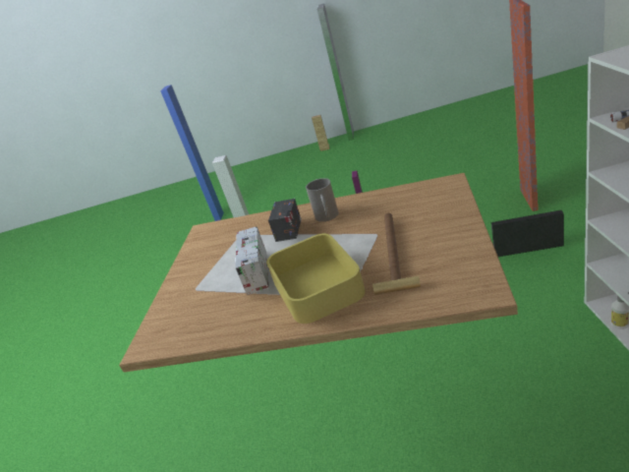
- Can you tell if the box at <252, 261> is more than 2 ft away from the camera?
= Yes.
- Can you tell if the hammer at <394, 265> is more than 2 ft away from the camera?
= Yes.
- Can you tell if the mug at <322, 200> is more than 10 ft away from the camera?
= No.
- Can you tell if pixel <236, 222> is more than 3 ft away from the camera?
= Yes.
- Can you tell if pixel <490, 333> is more than 5.6 ft away from the camera?
= Yes.
